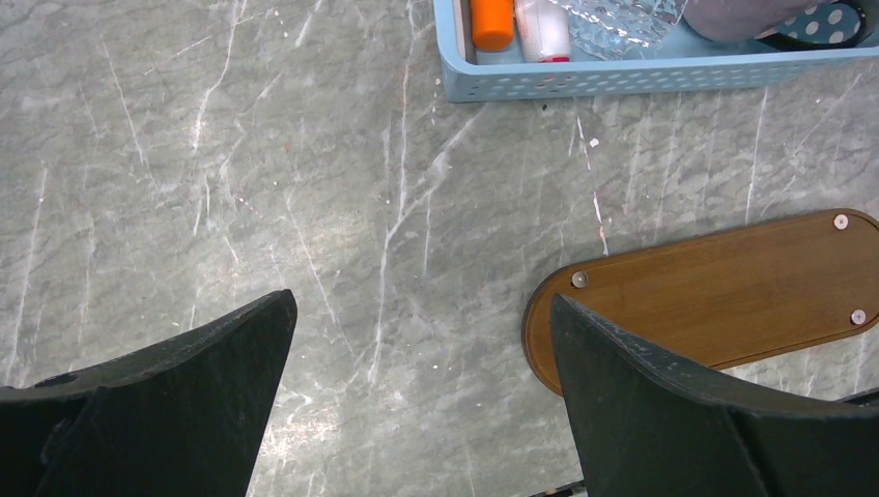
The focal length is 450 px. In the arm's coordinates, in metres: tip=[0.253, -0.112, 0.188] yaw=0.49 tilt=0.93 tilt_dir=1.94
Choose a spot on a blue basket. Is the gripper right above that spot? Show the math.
Blue basket: at (690, 64)
Going straight down, the gripper lands at: (392, 284)
Error right in the image ≈ 0.173 m
Error up in the image ≈ 0.135 m
Image right, in the arm's axes = (cos(yaw), sin(yaw)) = (cos(0.49), sin(0.49)) = (0.882, 0.471)
Image up, in the arm's axes = (-sin(yaw), cos(yaw)) = (-0.471, 0.882)
Move = error right × image right + error up × image up = 0.173 × (0.882, 0.471) + 0.135 × (-0.471, 0.882) = (0.089, 0.201) m
Target = tip + move = (0.253, -0.112) + (0.089, 0.201) = (0.342, 0.089) m
Length of the move = √(0.089² + 0.201²) = 0.220 m
Lined up (within 0.02 m)? 0.220 ≥ 0.02, so no
